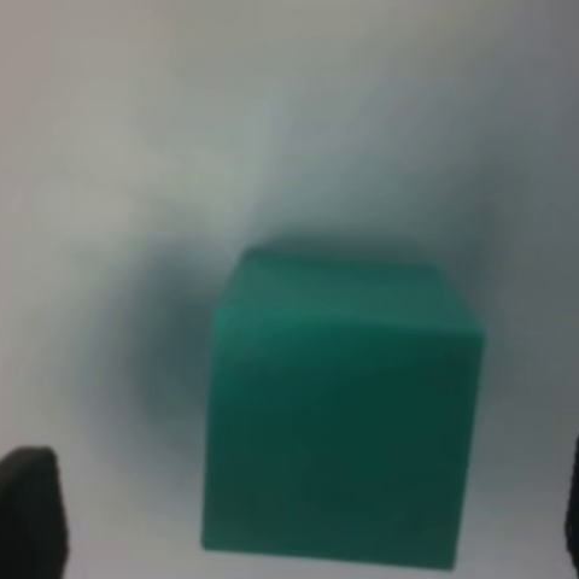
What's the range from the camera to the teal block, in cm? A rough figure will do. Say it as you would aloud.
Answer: eleven centimetres
